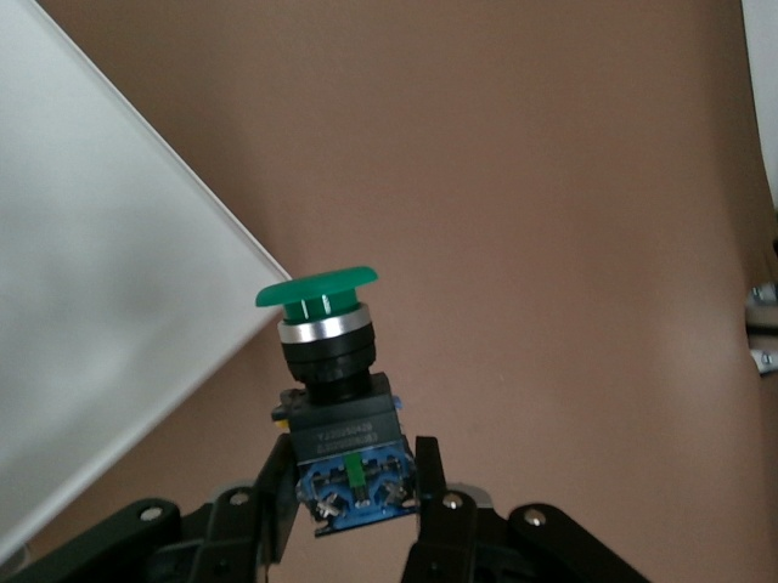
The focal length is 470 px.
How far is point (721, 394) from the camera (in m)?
0.405
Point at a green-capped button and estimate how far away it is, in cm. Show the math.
Location: (320, 296)
Opposite edges: (314, 276), (323, 319)
Apparent size = √((323 − 314)² + (319 − 276)²) = 44 px
True size ≈ 1.3 cm
Depth = focal length × true size ÷ apparent size = 470 × 1.3 ÷ 44 = 13.9 cm
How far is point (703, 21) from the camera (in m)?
0.403
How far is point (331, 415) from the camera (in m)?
0.137
